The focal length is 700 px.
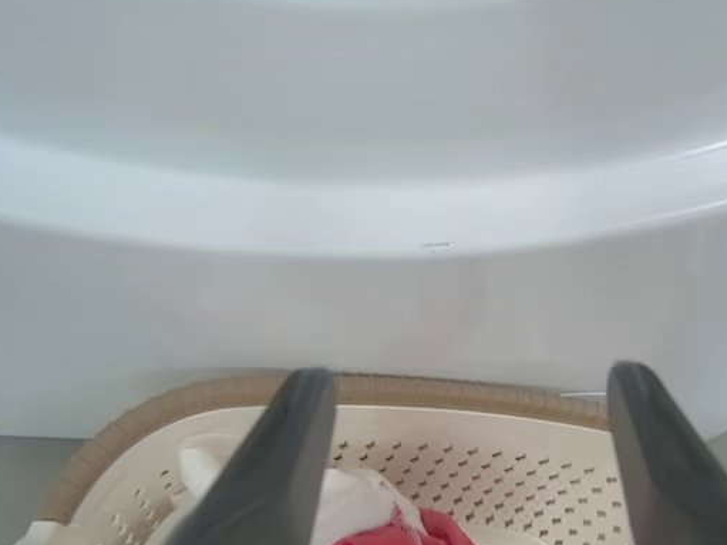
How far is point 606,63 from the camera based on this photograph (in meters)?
0.159

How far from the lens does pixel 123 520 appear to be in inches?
12.08

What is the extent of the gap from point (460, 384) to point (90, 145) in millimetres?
168

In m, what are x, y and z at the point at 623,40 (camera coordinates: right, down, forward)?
(0.060, -0.054, 0.152)

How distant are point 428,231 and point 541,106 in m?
0.051

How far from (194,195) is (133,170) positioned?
1.7 centimetres

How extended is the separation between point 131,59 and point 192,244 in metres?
0.056

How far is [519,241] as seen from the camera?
0.654 ft

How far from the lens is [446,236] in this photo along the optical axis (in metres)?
0.204

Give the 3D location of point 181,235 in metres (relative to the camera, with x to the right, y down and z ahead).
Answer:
(-0.050, -0.010, 0.203)

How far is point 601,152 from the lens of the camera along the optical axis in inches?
7.19

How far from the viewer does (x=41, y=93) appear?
172mm

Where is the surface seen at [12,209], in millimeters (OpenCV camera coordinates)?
(-91, -16, 196)

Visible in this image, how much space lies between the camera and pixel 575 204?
193mm

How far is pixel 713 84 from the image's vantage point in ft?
0.526

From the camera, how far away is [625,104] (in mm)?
168
